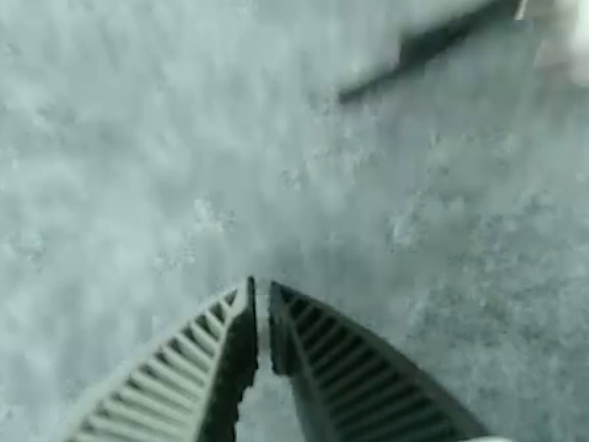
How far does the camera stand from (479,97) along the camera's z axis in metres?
0.15

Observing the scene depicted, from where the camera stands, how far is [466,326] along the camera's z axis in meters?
0.14

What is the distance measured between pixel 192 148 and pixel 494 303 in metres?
0.08

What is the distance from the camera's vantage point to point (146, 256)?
145 mm

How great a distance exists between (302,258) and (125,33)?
7.3 cm

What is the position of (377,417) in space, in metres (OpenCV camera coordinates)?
(0.012, 0.029, 0.089)

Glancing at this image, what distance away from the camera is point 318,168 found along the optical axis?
14.6cm

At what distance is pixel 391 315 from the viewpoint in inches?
5.52

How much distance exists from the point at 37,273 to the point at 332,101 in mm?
82

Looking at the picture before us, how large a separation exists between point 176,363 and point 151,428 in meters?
0.01

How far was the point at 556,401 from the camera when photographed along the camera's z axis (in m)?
0.14

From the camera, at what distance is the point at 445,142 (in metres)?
0.14

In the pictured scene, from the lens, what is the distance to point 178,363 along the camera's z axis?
102 millimetres

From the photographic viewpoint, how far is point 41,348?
0.14 metres

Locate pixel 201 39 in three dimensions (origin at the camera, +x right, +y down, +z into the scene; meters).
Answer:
(-0.024, -0.046, 0.151)

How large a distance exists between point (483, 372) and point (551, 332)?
0.02m

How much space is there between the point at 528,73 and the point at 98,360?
0.408 ft

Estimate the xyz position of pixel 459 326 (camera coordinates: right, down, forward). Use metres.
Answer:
(0.039, 0.024, 0.139)
